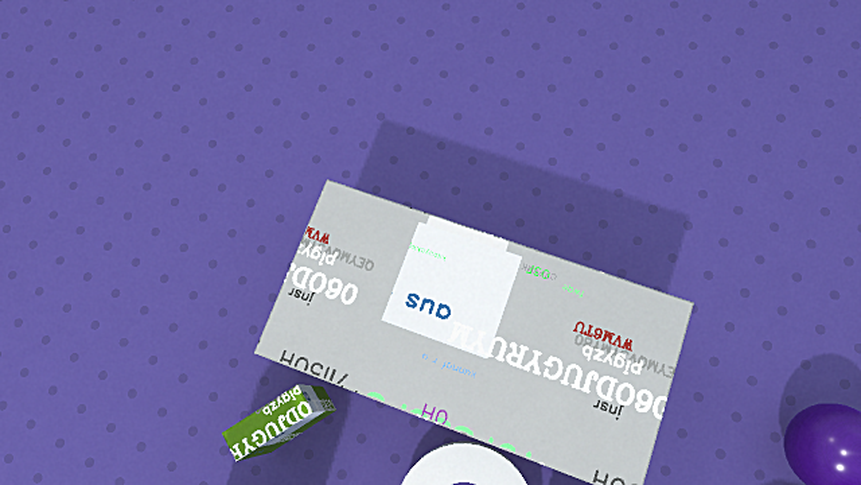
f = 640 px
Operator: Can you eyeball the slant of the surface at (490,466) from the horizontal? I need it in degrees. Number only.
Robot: 0
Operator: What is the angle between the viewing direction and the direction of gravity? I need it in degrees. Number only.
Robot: 14
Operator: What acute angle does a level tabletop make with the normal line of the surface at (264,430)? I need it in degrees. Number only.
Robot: 89
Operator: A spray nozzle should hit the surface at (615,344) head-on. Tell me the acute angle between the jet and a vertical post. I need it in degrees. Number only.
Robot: 0
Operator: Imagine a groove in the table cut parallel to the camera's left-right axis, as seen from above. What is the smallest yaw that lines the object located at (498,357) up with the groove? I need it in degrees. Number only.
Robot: 20
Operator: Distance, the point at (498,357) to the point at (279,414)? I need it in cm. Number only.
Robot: 10
